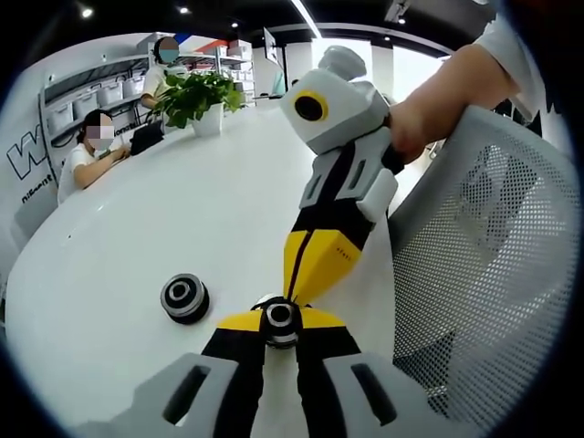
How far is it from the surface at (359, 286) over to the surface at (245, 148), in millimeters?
439 millimetres.
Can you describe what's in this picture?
A gripper with yellow-tipped fingers holds a small round black and silver part over a white table, with a similar part nearby, another hand-held gripper reaching in, a mesh basket on the right, and a potted plant and people in the background.
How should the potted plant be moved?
Hold it by the pot and keep it upright, so the leaves aren't damaged.
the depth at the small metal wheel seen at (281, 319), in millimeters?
123 millimetres.
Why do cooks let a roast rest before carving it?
So it keeps more of its juices.
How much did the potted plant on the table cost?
Can't tell from the photo.
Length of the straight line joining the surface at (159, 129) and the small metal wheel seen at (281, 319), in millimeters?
1127 millimetres.
